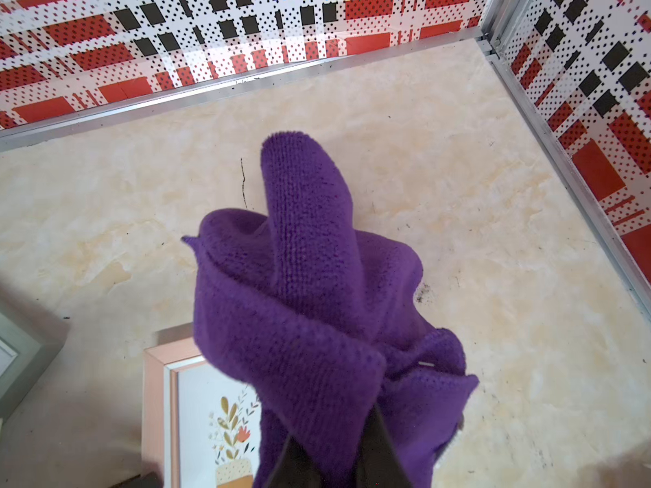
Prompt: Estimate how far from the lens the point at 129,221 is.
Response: 33.1 cm

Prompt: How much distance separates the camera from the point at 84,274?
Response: 31.0 cm

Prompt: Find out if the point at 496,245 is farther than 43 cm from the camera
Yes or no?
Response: no

